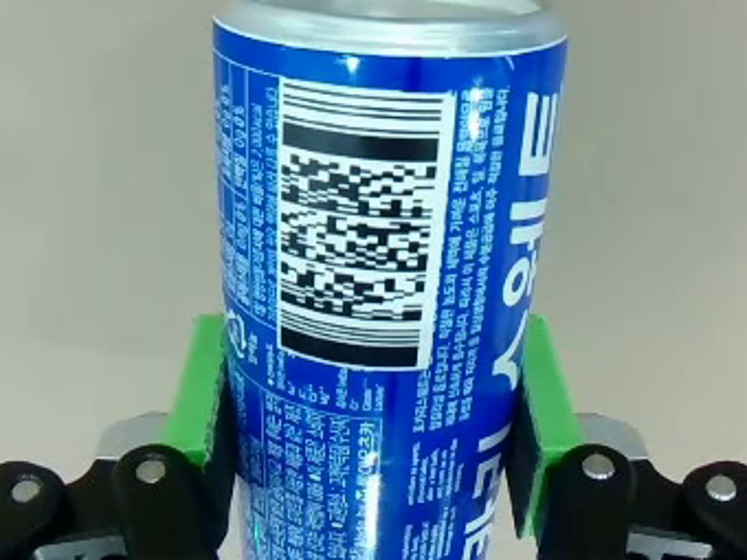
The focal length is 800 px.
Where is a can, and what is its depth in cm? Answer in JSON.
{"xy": [389, 99], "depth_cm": 9.6}
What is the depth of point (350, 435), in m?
0.111
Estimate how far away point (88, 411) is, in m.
0.220
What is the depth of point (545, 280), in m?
0.213
